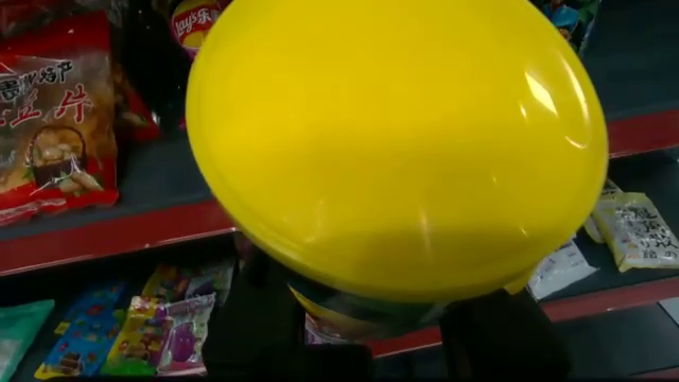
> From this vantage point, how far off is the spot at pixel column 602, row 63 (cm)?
43.9
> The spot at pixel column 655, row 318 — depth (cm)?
98.1
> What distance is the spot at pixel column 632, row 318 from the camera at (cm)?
98.3
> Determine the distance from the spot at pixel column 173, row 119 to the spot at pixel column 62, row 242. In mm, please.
229
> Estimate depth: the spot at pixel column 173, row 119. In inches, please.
20.7
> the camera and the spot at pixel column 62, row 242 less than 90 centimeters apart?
yes
